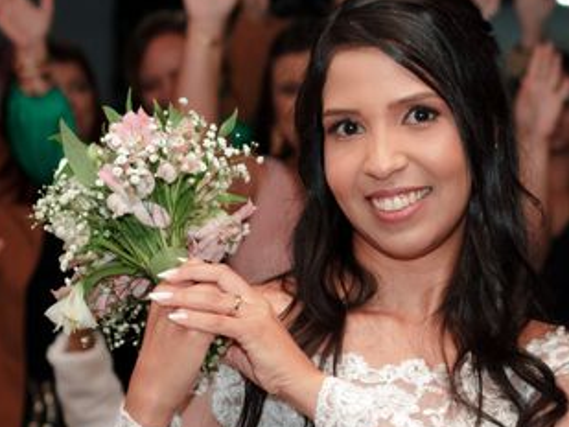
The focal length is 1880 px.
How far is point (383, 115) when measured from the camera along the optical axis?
6.73 feet

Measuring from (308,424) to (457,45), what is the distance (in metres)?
0.45

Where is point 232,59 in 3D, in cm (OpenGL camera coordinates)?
(-12, 35, -432)

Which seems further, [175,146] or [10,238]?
[10,238]

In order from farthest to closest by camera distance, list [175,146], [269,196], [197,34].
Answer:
[197,34], [269,196], [175,146]

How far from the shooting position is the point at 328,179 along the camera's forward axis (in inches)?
82.9

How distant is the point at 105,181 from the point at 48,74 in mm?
1990

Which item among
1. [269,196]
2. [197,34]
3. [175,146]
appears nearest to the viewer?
[175,146]

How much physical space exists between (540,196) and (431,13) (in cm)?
145

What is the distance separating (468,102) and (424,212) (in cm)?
13

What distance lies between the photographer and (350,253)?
2244 mm

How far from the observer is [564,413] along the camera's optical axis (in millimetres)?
2092

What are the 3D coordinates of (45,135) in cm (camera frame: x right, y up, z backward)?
(-47, 15, -374)

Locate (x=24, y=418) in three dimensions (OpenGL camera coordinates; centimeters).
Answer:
(-54, -43, -394)

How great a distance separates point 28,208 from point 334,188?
76.3 inches

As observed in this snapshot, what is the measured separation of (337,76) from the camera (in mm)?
2089

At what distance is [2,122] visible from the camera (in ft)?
13.0

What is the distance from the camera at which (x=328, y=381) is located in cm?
191

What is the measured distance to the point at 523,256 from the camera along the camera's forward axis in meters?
2.20

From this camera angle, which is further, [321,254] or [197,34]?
[197,34]

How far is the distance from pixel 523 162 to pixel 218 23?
0.69 meters

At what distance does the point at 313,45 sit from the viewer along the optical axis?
7.08 ft

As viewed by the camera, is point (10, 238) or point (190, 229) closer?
point (190, 229)
